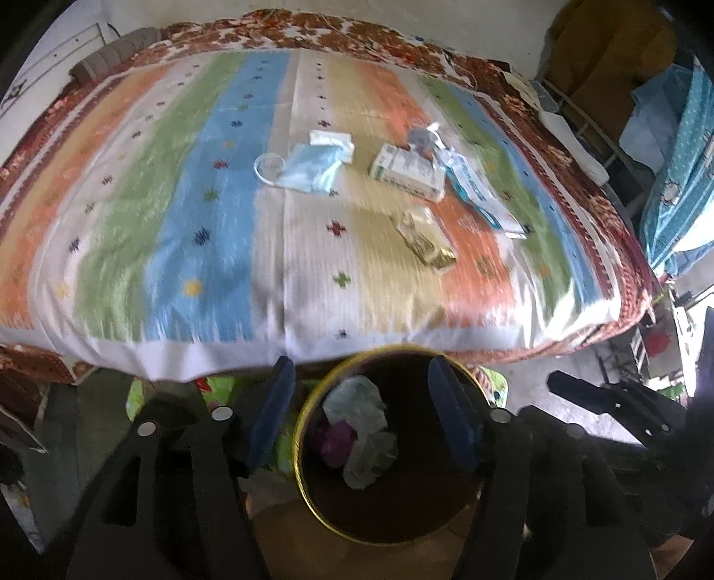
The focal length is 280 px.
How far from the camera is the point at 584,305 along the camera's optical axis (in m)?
0.379

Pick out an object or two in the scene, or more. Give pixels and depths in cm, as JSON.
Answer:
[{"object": "blue mask", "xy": [308, 171], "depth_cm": 29.8}, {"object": "bed", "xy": [179, 223], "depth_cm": 24.3}, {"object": "gold-rimmed bin", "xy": [308, 500], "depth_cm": 21.0}]

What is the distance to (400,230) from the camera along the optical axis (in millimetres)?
302

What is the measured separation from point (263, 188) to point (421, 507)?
45.3 centimetres

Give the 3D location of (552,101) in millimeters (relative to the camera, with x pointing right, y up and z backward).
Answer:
(881, 890, -785)

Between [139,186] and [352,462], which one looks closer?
[139,186]

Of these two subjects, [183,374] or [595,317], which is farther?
[595,317]

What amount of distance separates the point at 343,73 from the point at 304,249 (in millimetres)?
564

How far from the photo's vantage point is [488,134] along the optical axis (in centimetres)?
55.8

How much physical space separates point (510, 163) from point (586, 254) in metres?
0.264

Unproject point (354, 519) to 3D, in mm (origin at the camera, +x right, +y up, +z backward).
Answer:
(-8, -275, -253)

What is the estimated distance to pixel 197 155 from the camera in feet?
0.956

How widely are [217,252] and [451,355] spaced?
29.9cm

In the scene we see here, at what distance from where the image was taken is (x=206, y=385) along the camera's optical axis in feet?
1.477

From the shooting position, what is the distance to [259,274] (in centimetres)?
24.2

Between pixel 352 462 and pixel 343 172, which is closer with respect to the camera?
pixel 343 172

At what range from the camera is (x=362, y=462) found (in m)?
0.402

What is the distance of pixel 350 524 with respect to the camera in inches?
9.13
